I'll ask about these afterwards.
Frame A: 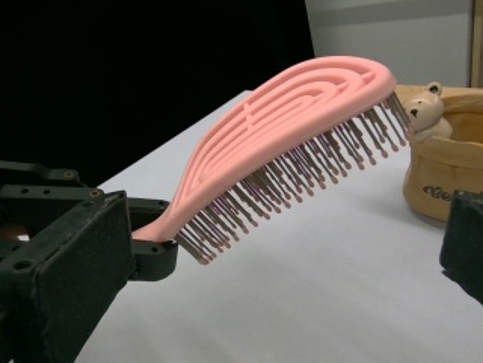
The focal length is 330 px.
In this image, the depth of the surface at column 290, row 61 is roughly 1548 mm.
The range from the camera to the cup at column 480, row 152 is 195 mm.
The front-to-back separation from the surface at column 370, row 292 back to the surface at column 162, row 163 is 275 mm.
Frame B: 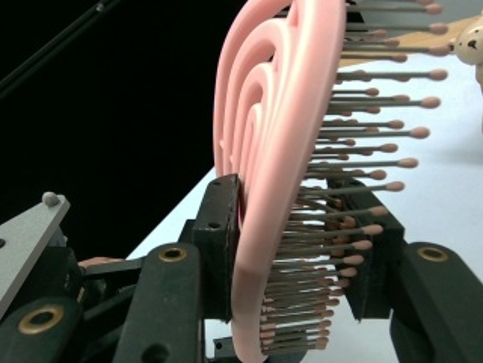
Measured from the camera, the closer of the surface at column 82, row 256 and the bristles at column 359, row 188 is the bristles at column 359, row 188.
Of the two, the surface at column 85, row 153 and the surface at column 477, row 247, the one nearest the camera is the surface at column 477, row 247.
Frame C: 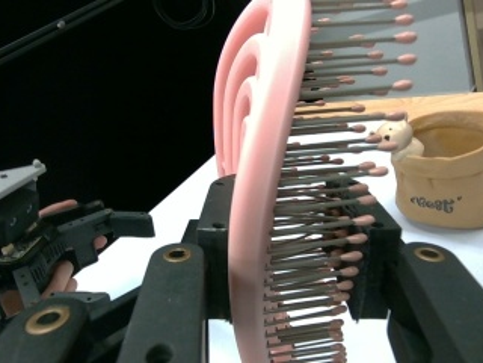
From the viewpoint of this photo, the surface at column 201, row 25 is 1446 mm away.
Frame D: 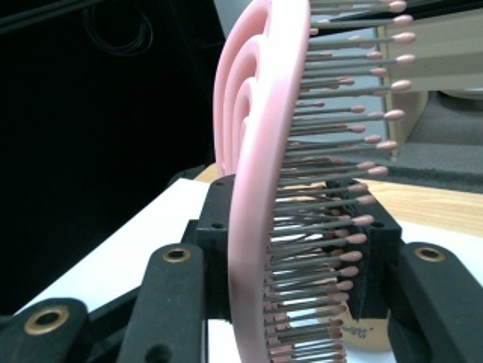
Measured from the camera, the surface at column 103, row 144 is 1383 mm away.
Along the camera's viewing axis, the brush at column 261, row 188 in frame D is 64 mm out.
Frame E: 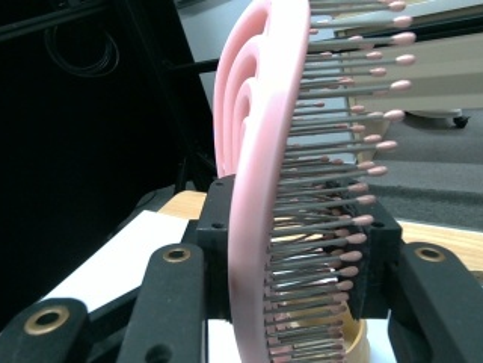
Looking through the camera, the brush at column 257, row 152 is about 63 mm away.
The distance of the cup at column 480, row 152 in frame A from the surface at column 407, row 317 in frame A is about 113 mm.
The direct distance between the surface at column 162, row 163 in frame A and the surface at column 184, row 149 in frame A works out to 42 mm.
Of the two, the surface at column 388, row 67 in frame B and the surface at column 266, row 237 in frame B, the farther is the surface at column 388, row 67 in frame B.
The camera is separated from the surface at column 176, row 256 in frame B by 73 mm.
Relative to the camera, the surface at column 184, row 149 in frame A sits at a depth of 515 mm.
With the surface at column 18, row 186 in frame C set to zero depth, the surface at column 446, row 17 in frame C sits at 940 mm.
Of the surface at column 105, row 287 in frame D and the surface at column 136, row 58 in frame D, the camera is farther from the surface at column 136, row 58 in frame D.
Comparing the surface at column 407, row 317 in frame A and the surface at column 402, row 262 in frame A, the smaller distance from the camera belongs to the surface at column 407, row 317 in frame A.
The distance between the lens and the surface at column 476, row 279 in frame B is 61 mm.
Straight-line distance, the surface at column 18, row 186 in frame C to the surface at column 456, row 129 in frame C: 351 mm.
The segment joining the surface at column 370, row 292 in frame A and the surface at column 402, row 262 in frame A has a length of 34 mm.
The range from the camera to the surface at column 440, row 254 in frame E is 69 mm.
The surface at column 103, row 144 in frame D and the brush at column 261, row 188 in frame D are 1447 mm apart.
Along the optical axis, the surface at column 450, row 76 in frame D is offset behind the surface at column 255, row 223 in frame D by 1145 mm.
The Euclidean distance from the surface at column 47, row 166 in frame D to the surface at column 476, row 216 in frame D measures 1287 mm.
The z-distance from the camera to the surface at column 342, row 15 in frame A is 1484 mm.
